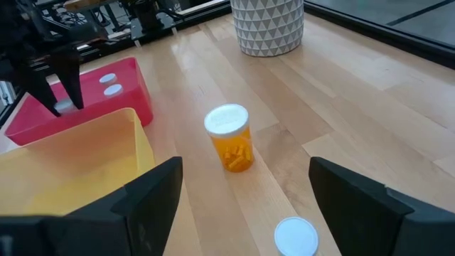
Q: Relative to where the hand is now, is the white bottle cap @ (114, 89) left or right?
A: Left.
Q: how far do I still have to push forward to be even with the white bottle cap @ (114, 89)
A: 23.4 centimetres.
